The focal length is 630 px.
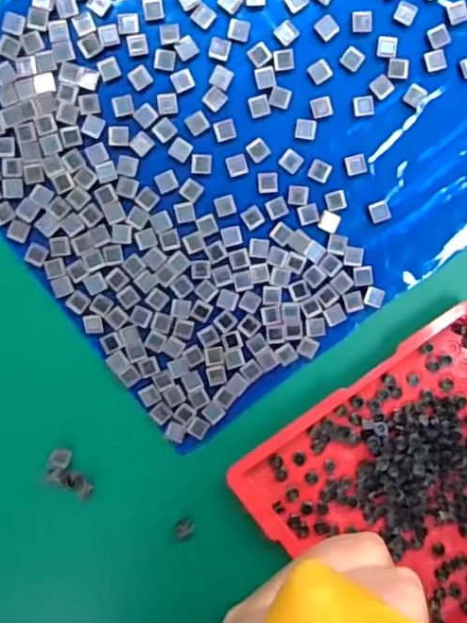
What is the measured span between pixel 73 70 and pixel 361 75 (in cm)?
9.1

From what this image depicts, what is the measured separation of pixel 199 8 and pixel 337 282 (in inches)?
3.81

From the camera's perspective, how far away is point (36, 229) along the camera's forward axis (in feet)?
0.671

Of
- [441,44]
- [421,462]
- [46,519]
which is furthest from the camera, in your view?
[46,519]

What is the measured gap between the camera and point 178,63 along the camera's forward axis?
0.641 ft

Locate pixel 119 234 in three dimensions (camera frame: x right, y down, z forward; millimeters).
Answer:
(-37, -25, 205)

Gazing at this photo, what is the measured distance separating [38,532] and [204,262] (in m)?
0.185

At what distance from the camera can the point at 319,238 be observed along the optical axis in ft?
0.672

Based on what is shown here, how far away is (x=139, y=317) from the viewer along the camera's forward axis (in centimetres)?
20.9

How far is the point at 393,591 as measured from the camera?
157mm

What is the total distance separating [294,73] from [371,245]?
0.199 ft

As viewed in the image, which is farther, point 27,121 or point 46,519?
point 46,519

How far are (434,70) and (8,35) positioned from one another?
0.134m

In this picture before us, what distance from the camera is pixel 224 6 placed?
0.630ft

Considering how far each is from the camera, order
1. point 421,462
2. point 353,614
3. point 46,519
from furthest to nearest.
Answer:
1. point 46,519
2. point 421,462
3. point 353,614

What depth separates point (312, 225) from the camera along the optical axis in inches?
8.02

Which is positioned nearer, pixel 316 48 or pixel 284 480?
pixel 316 48

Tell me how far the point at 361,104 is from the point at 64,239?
105 mm

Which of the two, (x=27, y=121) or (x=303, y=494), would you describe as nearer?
(x=27, y=121)

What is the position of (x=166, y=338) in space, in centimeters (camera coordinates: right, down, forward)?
(-2.2, 0.9, 21.1)

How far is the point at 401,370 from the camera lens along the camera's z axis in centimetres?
21.3

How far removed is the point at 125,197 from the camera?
0.202 m

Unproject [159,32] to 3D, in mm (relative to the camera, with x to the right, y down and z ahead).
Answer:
(-23, -87, 194)
